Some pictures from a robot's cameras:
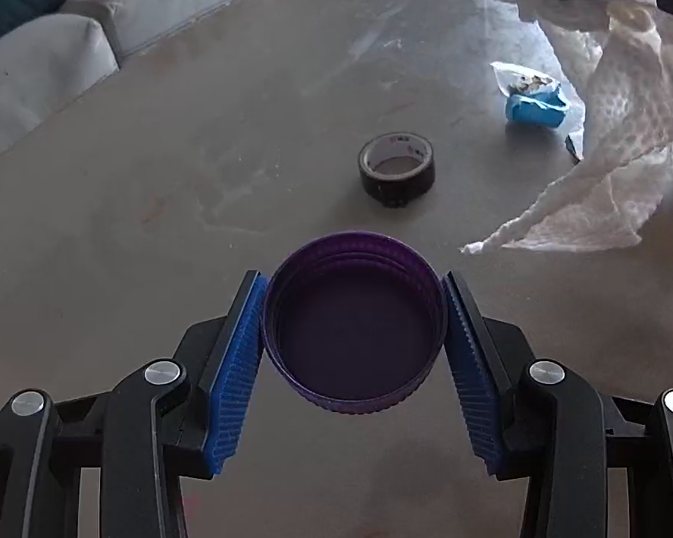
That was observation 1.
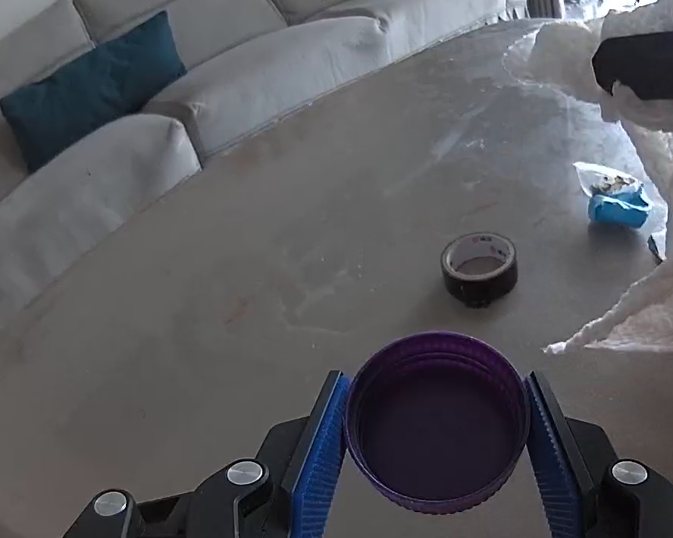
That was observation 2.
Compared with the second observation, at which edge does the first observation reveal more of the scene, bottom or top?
bottom
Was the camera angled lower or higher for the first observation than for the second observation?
lower
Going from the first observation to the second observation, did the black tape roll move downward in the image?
yes
